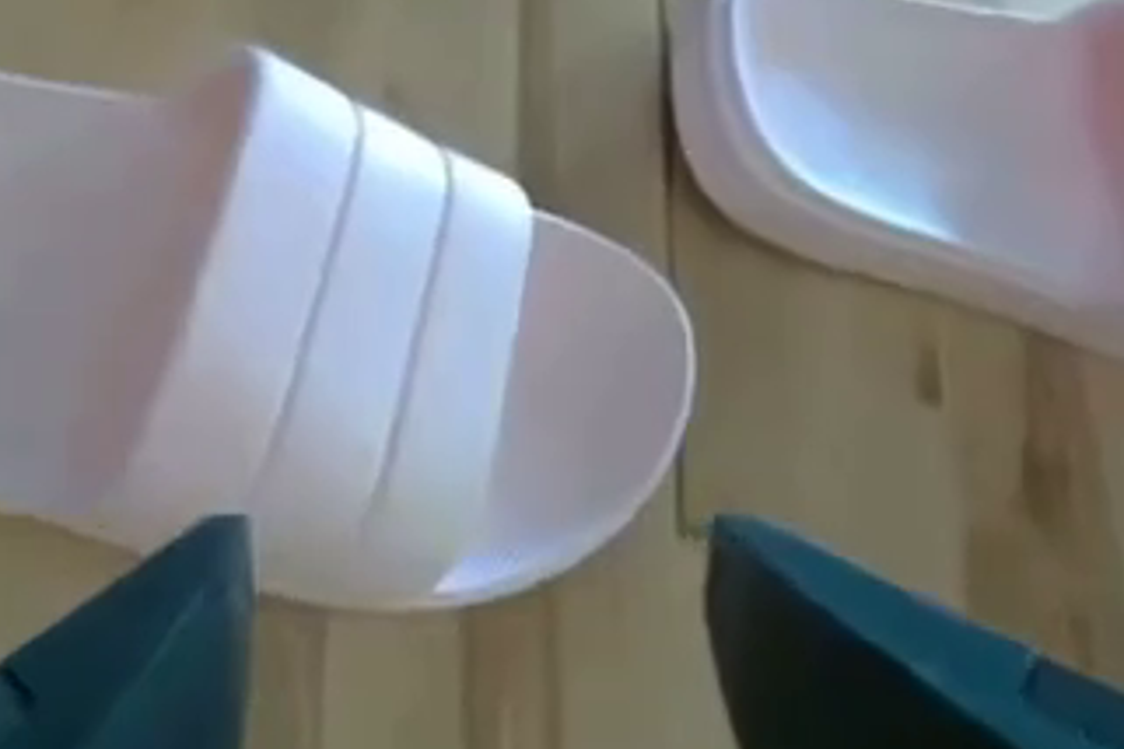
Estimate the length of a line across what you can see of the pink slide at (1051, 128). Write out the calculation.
Physical span ≈ 9.6 cm
Edges: (994, 310), (1091, 6)
Span in the image = sqrt((1091 - 994)^2 + (310 - 6)^2) = 319 px
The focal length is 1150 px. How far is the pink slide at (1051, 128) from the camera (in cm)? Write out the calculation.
Depth = focal length * physical span / span in the image = 1150 * 9.6 / 319 = 34.6 cm
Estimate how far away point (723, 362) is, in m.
0.298
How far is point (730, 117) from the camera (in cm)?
29.2
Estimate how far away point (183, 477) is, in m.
0.191
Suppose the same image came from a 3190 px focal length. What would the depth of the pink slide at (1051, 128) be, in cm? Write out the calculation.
Depth = focal length * physical span / span in the image = 3190 * 9.6 / 319 = 96.0 cm
